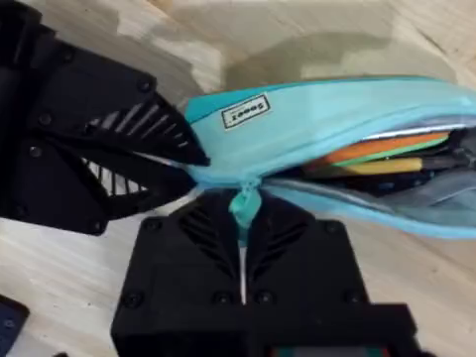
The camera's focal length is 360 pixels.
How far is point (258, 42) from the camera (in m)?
0.268
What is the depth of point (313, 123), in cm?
21.8
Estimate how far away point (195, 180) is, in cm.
21.4
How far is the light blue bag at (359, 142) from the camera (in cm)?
22.4
